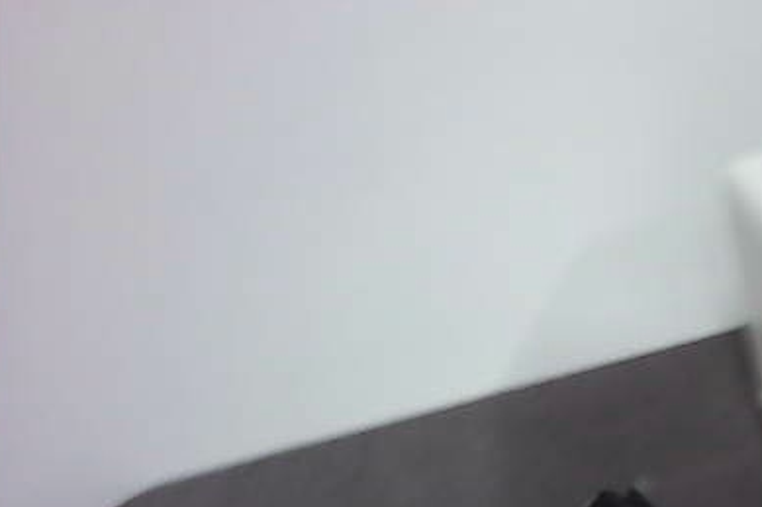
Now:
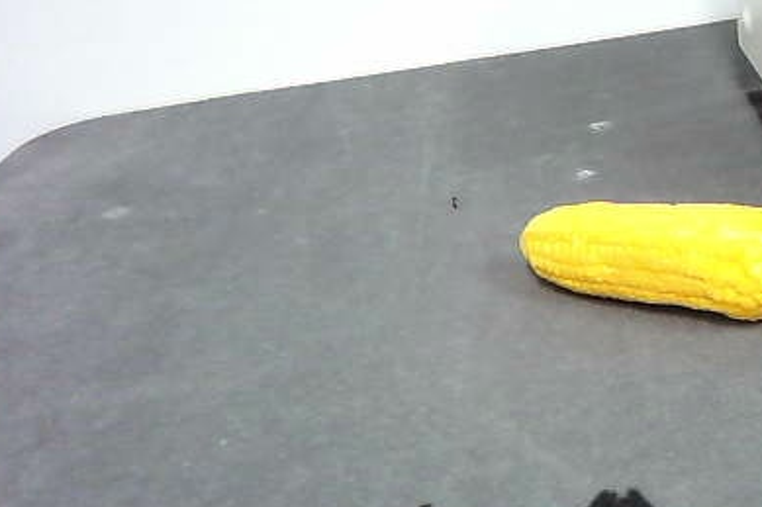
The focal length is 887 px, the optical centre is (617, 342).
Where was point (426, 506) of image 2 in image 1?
out of view
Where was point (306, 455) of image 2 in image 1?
out of view
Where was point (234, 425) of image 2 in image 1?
out of view
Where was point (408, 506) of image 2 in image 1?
out of view
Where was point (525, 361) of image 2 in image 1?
out of view
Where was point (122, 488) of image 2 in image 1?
out of view
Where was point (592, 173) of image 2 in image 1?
out of view
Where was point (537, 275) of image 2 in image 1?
out of view
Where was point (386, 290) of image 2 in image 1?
out of view
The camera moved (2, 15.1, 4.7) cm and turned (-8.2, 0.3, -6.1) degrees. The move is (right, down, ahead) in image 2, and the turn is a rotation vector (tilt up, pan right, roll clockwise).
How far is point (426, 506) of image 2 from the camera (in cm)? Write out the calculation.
Same point in image 1: out of view, so can't triangulate
Depth: about 29.7 cm
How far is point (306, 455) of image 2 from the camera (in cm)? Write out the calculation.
Same point in image 1: out of view, so can't triangulate
Depth: about 32.7 cm
